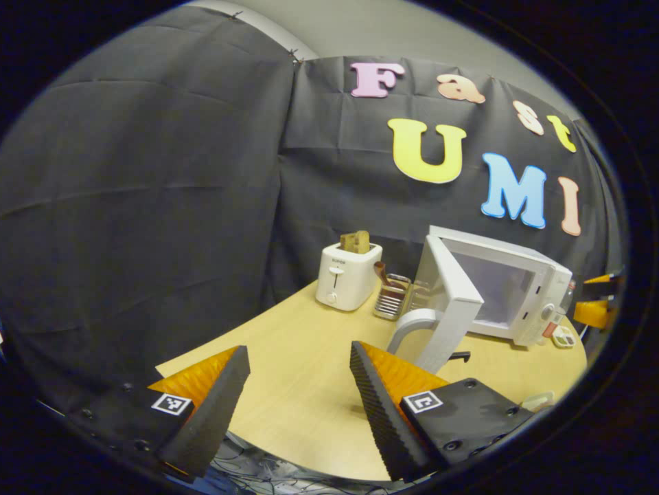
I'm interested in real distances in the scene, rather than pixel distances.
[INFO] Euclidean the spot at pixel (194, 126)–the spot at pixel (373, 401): 0.81m
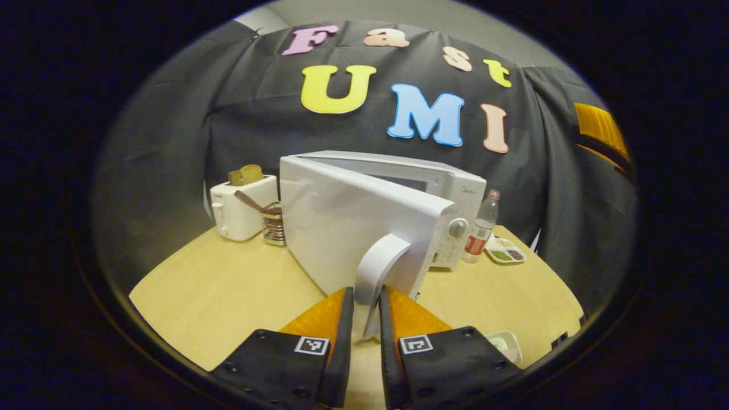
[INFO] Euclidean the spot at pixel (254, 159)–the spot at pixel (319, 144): 0.33m
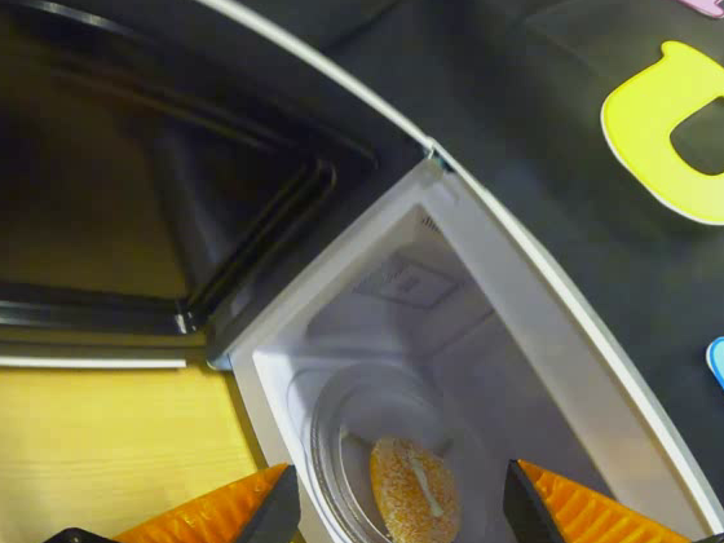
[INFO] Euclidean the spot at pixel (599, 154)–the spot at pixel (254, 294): 0.56m
